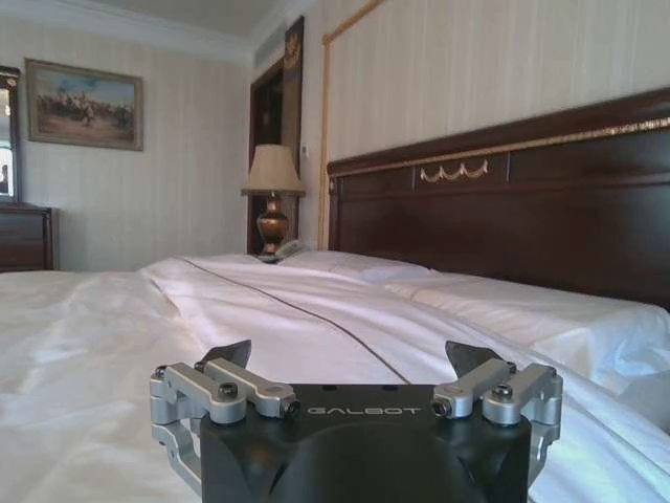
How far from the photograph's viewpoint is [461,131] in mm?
1579

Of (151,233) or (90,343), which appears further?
(151,233)

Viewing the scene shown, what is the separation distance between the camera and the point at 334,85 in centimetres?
244.2

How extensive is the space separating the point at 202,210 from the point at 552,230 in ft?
10.31

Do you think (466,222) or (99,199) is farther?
(99,199)

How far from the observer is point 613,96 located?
43.41 inches

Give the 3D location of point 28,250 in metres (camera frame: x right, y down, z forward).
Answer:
(-2.045, -0.030, 2.772)

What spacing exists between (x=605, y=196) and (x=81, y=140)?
3.56m

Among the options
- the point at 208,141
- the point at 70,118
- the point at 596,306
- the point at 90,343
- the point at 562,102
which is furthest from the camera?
the point at 208,141

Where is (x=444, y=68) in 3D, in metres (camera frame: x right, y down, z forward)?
(0.467, -0.757, 1.653)

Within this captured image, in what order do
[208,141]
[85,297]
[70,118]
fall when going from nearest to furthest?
[85,297]
[70,118]
[208,141]

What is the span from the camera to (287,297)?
839mm

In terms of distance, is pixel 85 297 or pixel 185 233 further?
pixel 185 233

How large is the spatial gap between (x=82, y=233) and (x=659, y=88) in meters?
3.67

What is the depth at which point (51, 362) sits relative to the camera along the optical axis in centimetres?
67.6

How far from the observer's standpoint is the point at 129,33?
10.945ft

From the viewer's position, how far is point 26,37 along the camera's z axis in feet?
9.93

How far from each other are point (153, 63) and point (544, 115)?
3.31m

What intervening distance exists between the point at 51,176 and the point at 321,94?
7.379ft

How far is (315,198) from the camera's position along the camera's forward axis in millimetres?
2667

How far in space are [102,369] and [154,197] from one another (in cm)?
322.0

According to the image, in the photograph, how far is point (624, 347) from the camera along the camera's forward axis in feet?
2.49

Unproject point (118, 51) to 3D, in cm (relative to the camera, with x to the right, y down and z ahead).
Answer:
(-171.5, -166.0, 331.7)
